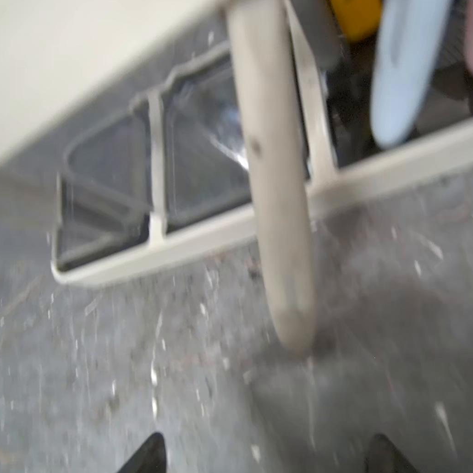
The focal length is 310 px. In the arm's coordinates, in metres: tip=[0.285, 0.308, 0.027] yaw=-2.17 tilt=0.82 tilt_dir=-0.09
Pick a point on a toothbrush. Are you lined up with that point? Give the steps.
Toothbrush: pixel (415, 15)
Spot straight below the gripper: (296, 434)
Error right in the picture: about 0.050 m
Error up in the picture: about 0.098 m
Picture right, in the arm's axes = (cos(yaw), sin(yaw)) = (cos(-2.17), sin(-2.17)) = (-0.564, -0.826)
Picture up, in the arm's axes = (-sin(yaw), cos(yaw)) = (0.826, -0.564)
Move = error right * picture right + error up * picture up = 0.050 * (-0.564, -0.826) + 0.098 * (0.826, -0.564) = (0.053, -0.097) m
Target = tip + move = (0.285, 0.308) + (0.053, -0.097) = (0.338, 0.211) m
Length of the move = sqrt(0.053^2 + (-0.097)^2) = 0.111 m
Lined up (within 0.02 m)? 0.111 >= 0.02, so no
